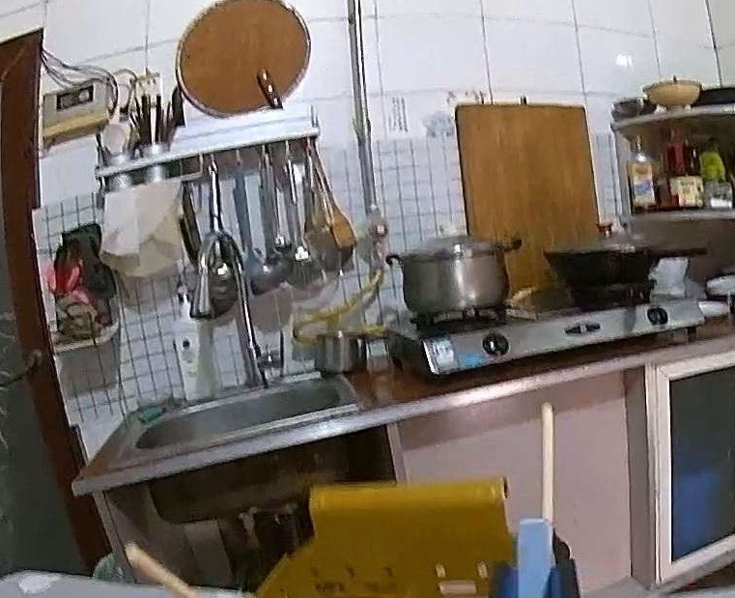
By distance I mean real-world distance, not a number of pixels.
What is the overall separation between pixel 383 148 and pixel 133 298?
0.787 metres

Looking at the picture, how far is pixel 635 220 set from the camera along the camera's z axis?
69.32 inches

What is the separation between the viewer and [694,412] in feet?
4.035

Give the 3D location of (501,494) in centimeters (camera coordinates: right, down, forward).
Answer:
(6.4, 9.5, 27.4)

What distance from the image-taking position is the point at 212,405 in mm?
1384

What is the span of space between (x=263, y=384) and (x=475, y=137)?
35.47 inches

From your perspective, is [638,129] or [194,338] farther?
[638,129]

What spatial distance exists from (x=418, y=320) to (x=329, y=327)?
29.2 cm

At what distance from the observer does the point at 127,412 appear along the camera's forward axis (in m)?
1.544

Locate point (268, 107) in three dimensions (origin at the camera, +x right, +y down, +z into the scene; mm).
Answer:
(-290, -526, 1573)

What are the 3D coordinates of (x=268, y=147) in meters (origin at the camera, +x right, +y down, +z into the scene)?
(-0.277, -0.405, 1.545)

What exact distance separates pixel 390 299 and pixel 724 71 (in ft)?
4.966

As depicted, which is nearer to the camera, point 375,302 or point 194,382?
point 194,382

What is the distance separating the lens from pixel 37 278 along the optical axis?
148.8 cm

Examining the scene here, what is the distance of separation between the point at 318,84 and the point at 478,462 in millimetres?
1107

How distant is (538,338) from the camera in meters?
1.209

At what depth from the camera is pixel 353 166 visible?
163.7 centimetres

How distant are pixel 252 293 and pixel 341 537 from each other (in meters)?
1.256

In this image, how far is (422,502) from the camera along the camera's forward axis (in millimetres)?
285

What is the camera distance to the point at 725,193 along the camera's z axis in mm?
1558

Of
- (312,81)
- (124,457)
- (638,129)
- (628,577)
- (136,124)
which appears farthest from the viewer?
(638,129)

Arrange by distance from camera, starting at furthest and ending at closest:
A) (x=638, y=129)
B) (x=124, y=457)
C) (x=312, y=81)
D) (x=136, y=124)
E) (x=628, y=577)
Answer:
(x=638, y=129) → (x=312, y=81) → (x=136, y=124) → (x=628, y=577) → (x=124, y=457)

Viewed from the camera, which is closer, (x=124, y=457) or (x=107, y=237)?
(x=124, y=457)
